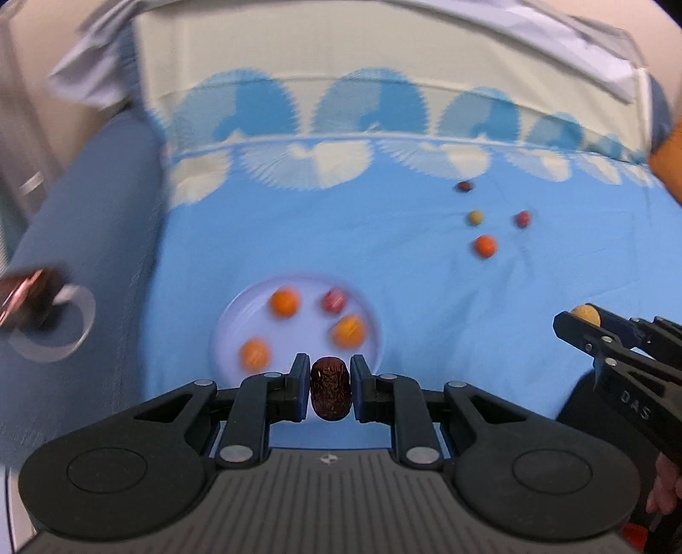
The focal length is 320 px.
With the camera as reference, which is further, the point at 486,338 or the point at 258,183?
the point at 258,183

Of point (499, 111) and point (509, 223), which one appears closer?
point (509, 223)

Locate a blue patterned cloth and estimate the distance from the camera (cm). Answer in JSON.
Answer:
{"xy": [384, 239], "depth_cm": 49.8}

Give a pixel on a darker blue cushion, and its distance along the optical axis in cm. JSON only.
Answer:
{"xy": [94, 196], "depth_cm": 35.3}

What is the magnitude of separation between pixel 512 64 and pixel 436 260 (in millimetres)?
604

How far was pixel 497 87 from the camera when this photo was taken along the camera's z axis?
60.3cm

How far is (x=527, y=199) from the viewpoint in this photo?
0.574 meters

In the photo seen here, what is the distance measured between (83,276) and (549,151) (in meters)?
1.097

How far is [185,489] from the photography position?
0.149ft

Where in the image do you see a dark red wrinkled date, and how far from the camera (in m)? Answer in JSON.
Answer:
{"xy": [330, 394], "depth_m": 0.128}

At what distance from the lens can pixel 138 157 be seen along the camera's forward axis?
456 millimetres

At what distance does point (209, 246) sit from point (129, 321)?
18.3 cm

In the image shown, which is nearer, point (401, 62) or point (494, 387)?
point (494, 387)

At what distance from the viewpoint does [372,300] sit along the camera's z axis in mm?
430

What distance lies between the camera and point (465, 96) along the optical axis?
0.620 metres

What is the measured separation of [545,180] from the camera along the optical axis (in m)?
0.624

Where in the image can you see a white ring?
(73, 337)

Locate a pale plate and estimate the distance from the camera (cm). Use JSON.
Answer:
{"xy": [239, 315], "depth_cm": 39.5}

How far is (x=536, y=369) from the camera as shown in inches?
13.85

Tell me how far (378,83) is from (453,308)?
50.2 centimetres

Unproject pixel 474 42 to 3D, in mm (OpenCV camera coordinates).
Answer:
(333, -565, 523)

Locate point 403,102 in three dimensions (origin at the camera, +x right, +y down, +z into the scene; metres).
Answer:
(0.161, -0.411, 0.619)
